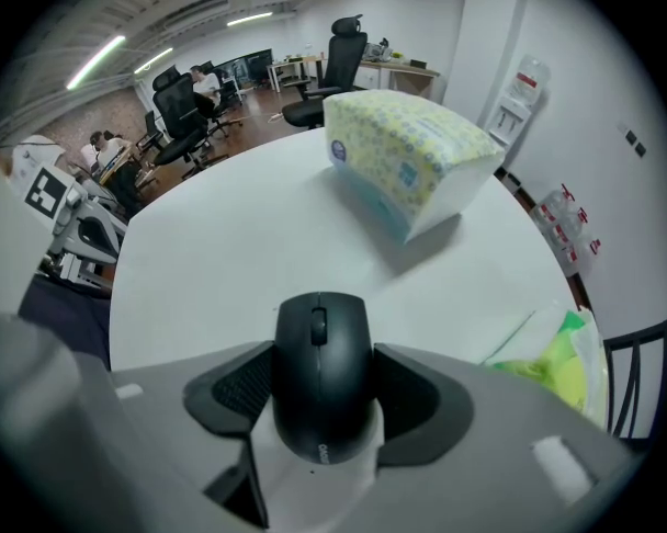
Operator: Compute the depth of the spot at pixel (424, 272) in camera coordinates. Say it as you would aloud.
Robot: five inches
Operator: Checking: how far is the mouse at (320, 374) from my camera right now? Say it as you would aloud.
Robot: three inches
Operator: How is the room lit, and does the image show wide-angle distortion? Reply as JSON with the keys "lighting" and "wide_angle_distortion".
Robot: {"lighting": "bright indoor lighting with ceiling strip lights", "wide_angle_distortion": true}
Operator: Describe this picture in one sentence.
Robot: A gripper holds a black computer mouse over a white table with a patterned pack and a green and white plastic item on it, in an office with black chairs and people in the background.
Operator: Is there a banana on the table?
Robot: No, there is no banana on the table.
